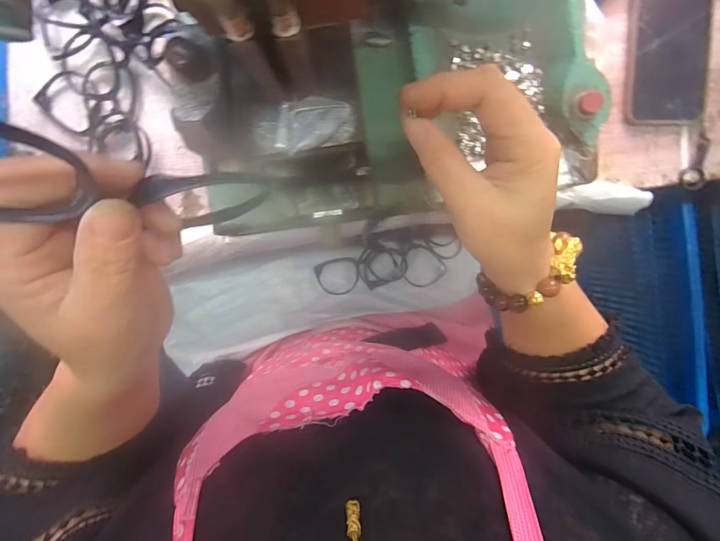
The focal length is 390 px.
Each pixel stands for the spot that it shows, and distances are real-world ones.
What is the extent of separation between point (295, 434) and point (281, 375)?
8.7cm

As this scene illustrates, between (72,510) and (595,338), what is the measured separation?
366mm

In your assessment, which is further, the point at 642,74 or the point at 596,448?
the point at 642,74

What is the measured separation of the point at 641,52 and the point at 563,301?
0.321 meters

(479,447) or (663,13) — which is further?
(663,13)

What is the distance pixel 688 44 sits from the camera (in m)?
0.380

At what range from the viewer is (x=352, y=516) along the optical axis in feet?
0.707

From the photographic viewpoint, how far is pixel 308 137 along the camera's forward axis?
229mm

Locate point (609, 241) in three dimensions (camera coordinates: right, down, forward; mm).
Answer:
(652, -77, 1008)

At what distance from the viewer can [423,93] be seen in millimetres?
197

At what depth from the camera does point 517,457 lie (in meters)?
0.246

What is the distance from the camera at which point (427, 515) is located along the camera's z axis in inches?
8.64

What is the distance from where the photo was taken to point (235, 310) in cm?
57.1

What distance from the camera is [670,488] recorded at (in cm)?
23.2

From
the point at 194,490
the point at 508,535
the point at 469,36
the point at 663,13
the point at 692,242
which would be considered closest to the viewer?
the point at 508,535

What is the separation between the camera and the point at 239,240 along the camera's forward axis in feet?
1.389

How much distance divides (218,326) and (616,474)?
48.6 centimetres

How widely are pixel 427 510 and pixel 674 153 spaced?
0.433 m

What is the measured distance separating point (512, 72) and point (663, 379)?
33.57 inches

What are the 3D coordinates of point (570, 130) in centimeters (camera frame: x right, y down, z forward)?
(18.5, -12.3, 34.0)

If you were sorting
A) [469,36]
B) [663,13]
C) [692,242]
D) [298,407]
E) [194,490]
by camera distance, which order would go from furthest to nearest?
[692,242] > [663,13] > [469,36] > [298,407] > [194,490]

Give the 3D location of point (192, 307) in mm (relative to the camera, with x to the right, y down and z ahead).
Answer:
(-253, 55, 583)
